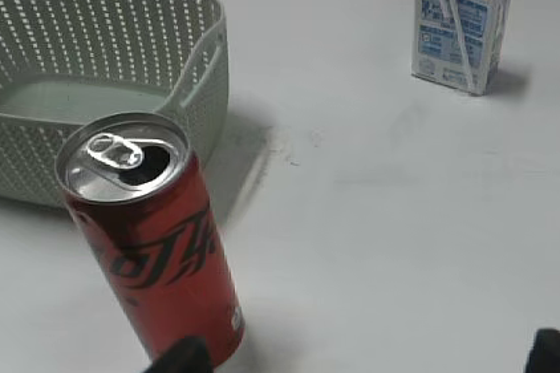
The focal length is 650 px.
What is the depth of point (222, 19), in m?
0.43
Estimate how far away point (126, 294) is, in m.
0.30
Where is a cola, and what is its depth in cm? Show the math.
Position in the image: (157, 255)
Edge pixels: (97, 260), (215, 226)
Apparent span = √((215 - 97)² + (260 - 226)²) = 123 px
Physical span ≈ 5.3 cm
Distance = focal length · physical span / apparent span = 650 · 5.3 / 123 = 28.0 cm
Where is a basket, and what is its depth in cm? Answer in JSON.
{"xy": [17, 153], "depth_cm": 38.8}
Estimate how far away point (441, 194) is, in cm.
45.9
